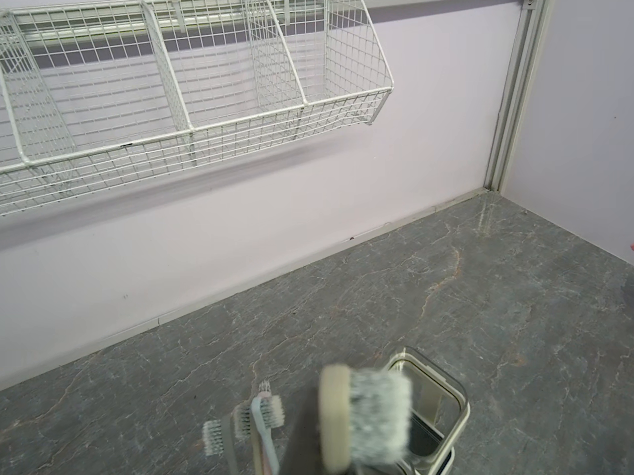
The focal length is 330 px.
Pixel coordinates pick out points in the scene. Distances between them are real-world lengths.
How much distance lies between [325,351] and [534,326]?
29.5cm

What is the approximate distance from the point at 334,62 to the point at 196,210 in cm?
28.9

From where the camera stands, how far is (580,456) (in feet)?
1.144

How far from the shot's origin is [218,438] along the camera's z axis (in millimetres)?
215

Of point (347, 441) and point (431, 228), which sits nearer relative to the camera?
point (347, 441)

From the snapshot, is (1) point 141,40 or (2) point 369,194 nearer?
(1) point 141,40

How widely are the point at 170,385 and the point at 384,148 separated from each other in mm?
483

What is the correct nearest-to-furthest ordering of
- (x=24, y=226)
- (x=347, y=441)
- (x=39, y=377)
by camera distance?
(x=347, y=441), (x=24, y=226), (x=39, y=377)

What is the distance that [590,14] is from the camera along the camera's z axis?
0.532 m

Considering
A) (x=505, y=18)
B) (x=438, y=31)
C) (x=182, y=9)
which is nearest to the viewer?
(x=182, y=9)

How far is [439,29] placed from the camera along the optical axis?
542 mm

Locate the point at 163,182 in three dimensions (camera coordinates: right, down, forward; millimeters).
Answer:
(-211, -72, 465)

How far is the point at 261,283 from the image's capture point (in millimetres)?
573

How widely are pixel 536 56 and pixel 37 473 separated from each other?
3.117 feet

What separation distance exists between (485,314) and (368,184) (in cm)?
28.6

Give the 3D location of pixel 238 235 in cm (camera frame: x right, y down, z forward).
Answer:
(-12.8, -0.4, 55.5)

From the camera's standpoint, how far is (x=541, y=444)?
0.360 metres

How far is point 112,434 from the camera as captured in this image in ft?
1.325

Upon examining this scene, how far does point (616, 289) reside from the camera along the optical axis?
0.508m

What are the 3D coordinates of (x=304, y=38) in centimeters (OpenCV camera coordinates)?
(-1.7, -26.0, 45.0)

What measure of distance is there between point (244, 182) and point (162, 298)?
217 mm

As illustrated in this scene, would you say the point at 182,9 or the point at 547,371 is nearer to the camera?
the point at 182,9

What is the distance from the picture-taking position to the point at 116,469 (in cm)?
37.6
